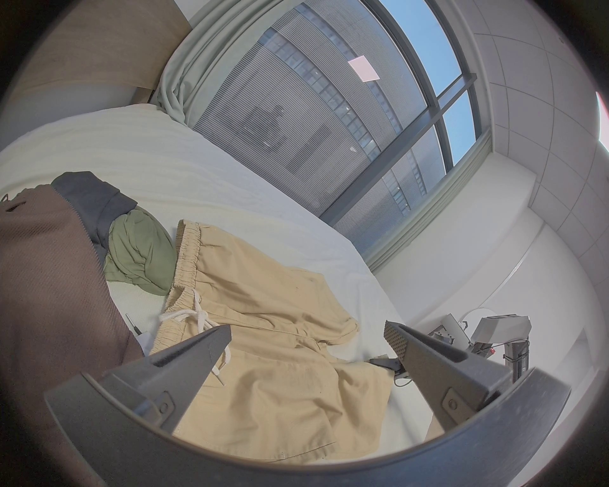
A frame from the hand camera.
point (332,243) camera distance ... 3.4 ft
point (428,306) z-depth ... 5.3 ft
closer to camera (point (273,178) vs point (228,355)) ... point (228,355)
